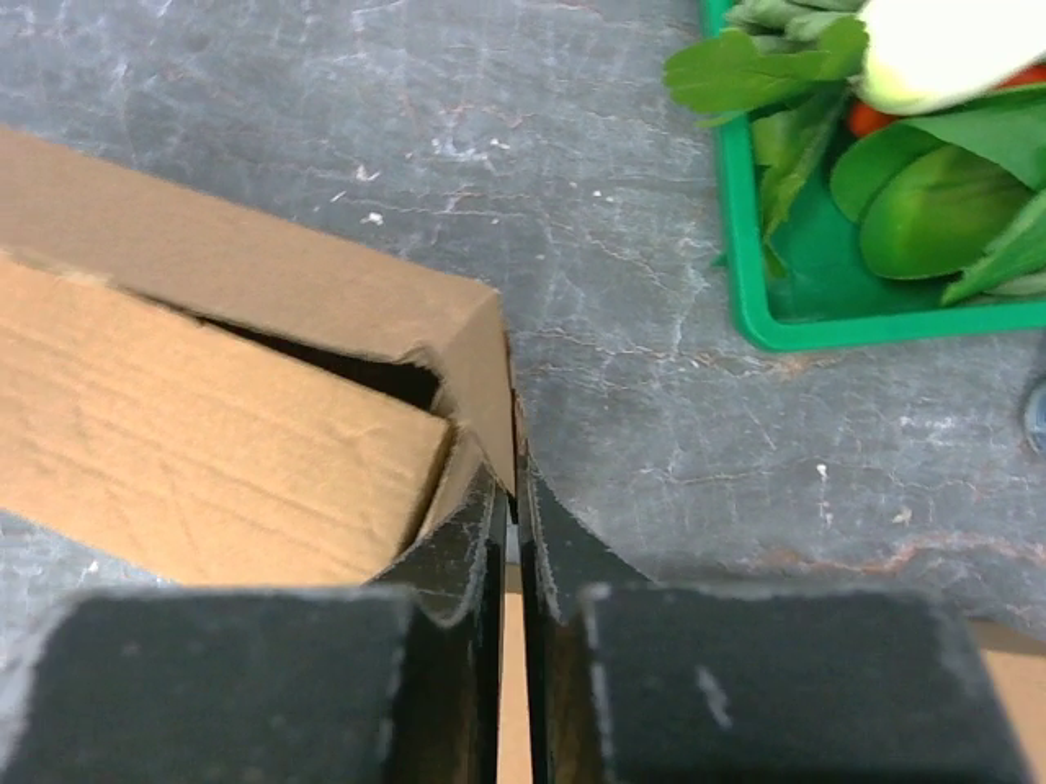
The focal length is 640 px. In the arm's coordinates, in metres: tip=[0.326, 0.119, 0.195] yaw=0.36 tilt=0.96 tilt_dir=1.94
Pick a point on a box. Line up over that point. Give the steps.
Box: at (249, 399)
Spot straight below the gripper: (514, 457)
Offset right in the picture: about -0.059 m
Offset up in the picture: about 0.016 m
Picture right, in the arm's axes = (cos(yaw), sin(yaw)) = (cos(0.36), sin(0.36)) = (0.936, 0.352)
Picture up, in the arm's axes = (-sin(yaw), cos(yaw)) = (-0.352, 0.936)
Move = offset right * picture right + offset up * picture up = -0.059 * (0.936, 0.352) + 0.016 * (-0.352, 0.936) = (-0.061, -0.006) m
Goal = tip + move = (0.326, 0.119) + (-0.061, -0.006) = (0.265, 0.113) m
Distance to move = sqrt((-0.061)^2 + (-0.006)^2) = 0.061 m
Lined up before the move (within 0.02 m)? 0.061 >= 0.02, so no
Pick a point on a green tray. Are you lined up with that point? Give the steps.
Green tray: at (829, 302)
Spot straight below the gripper: (514, 457)
Offset right in the picture: about 0.163 m
Offset up in the picture: about 0.078 m
Picture right, in the arm's axes = (cos(yaw), sin(yaw)) = (cos(0.36), sin(0.36)) = (0.936, 0.352)
Picture up, in the arm's axes = (-sin(yaw), cos(yaw)) = (-0.352, 0.936)
Move = offset right * picture right + offset up * picture up = 0.163 * (0.936, 0.352) + 0.078 * (-0.352, 0.936) = (0.125, 0.130) m
Goal = tip + move = (0.326, 0.119) + (0.125, 0.130) = (0.451, 0.249) m
Distance to move = sqrt(0.125^2 + 0.130^2) = 0.180 m
Lined up (within 0.02 m)? 0.180 >= 0.02, so no
